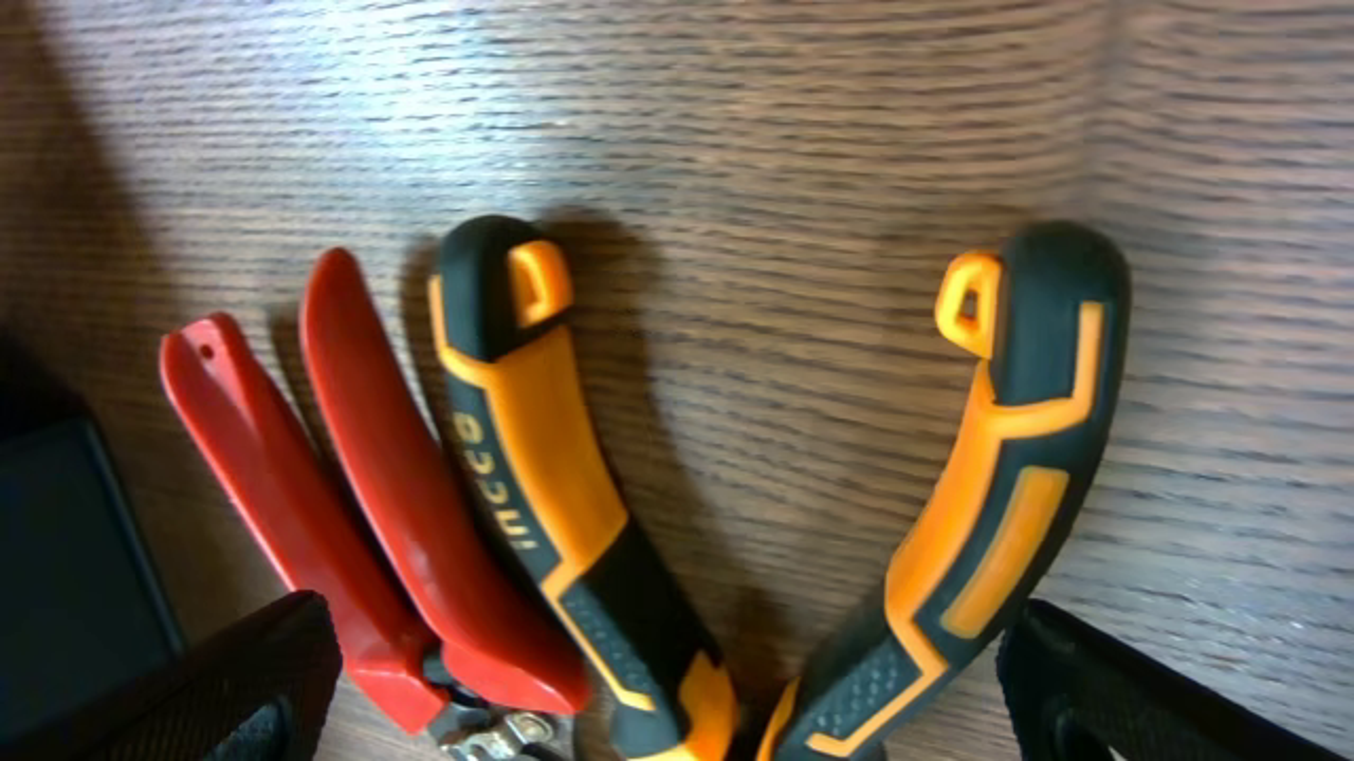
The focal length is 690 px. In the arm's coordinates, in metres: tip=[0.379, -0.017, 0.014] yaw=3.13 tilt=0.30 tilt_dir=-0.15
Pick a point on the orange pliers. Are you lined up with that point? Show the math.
Orange pliers: pixel (572, 527)
Going straight down, the gripper lands at: (714, 528)
Offset right in the image: about -0.017 m
Offset up in the image: about 0.010 m
Image right, in the arm's axes = (cos(yaw), sin(yaw)) = (cos(3.13), sin(3.13)) = (-1.000, 0.012)
Image up, in the arm's axes = (-sin(yaw), cos(yaw)) = (-0.012, -1.000)
Move = offset right * image right + offset up * image up = -0.017 * (-1.000, 0.012) + 0.010 * (-0.012, -1.000) = (0.017, -0.010) m
New position = tip + move = (0.379, -0.017) + (0.017, -0.010) = (0.396, -0.027) m
Length of the move = sqrt(0.017^2 + (-0.010)^2) = 0.01972 m
Lined up (within 0.02 m)? 0.01972 < 0.02, so yes
